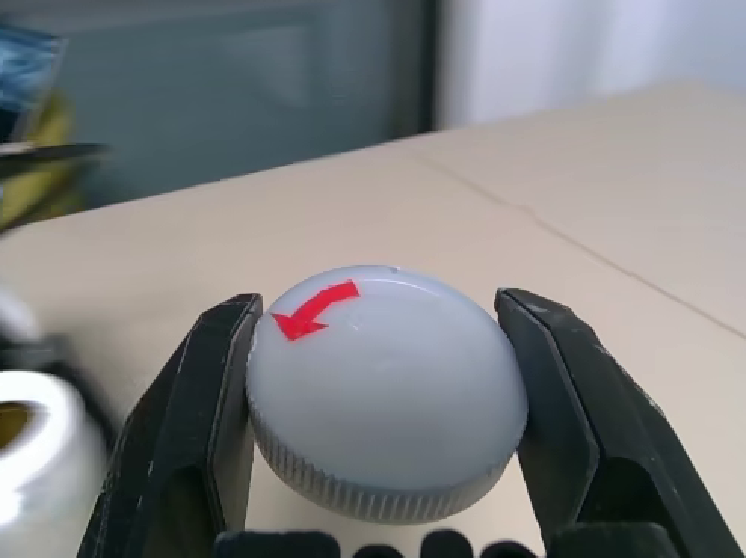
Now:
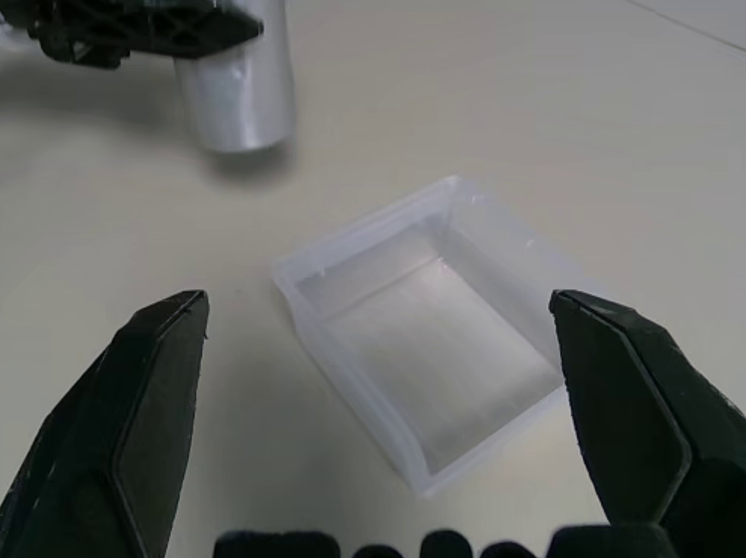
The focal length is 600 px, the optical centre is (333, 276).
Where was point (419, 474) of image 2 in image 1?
out of view
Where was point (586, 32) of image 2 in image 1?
[673, 347]
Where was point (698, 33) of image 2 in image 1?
out of view
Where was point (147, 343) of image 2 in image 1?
on the gripper
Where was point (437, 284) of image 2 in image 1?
out of view
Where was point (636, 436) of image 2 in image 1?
on the gripper
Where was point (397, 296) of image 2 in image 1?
out of view
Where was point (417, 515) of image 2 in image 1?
out of view
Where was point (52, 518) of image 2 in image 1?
on the gripper
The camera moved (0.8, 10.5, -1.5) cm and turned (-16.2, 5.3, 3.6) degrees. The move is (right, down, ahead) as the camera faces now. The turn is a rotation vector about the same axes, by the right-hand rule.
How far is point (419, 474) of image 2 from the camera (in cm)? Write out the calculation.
In image 1: out of view, so can't triangulate
Depth by eye: about 22.4 cm
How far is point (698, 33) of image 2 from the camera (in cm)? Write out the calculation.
In image 1: out of view, so can't triangulate
Depth by eye: about 46.2 cm
